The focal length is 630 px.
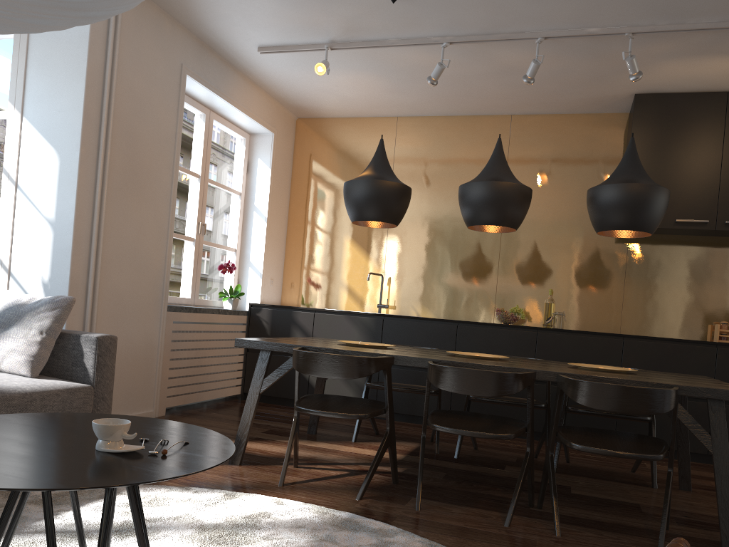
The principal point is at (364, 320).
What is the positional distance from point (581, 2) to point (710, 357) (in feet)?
8.55

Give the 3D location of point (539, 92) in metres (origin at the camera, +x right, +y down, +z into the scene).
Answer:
(1.43, -1.85, 5.12)

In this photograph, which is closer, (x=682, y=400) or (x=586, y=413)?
(x=682, y=400)

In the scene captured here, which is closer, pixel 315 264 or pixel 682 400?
pixel 682 400

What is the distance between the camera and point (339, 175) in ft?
20.4

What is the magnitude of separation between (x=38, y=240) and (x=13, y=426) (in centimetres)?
237

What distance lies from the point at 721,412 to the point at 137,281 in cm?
350

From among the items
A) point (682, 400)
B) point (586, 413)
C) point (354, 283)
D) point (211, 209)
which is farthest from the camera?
point (211, 209)

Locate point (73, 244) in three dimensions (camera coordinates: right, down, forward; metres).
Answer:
(-1.70, -0.44, 3.68)

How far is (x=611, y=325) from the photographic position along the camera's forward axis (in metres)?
5.41

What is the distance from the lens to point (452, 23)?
13.4 ft

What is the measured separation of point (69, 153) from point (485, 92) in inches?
129

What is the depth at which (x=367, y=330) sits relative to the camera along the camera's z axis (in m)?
5.35

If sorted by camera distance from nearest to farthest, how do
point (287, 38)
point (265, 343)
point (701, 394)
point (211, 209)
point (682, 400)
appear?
point (701, 394)
point (265, 343)
point (682, 400)
point (287, 38)
point (211, 209)

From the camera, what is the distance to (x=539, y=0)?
369 cm

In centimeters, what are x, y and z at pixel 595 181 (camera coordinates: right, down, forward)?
(201, -121, 548)

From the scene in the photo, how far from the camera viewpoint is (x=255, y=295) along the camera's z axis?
19.5 ft

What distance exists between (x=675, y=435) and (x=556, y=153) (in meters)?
3.49

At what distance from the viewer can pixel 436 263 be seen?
5.89 metres

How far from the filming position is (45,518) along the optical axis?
1.44 metres

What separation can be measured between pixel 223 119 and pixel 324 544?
425 centimetres

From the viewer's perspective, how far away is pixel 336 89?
5444 millimetres
